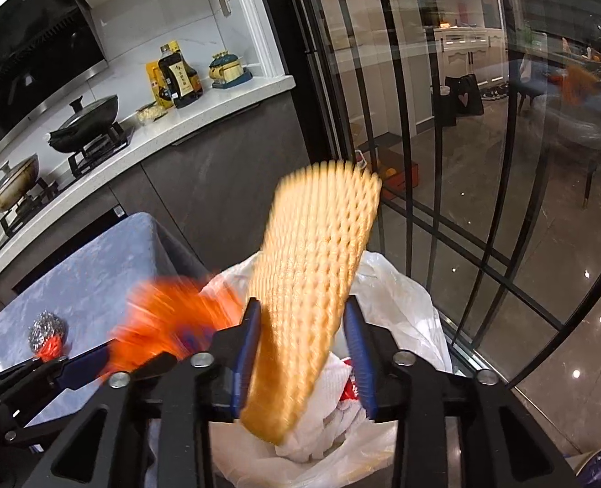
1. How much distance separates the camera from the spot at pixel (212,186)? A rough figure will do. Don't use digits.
eight hundred forty-four millimetres
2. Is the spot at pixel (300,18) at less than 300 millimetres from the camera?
no
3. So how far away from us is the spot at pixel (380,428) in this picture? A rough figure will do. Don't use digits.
one hundred seventy-four millimetres
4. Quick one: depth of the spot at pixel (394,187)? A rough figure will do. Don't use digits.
seven hundred twenty-six millimetres
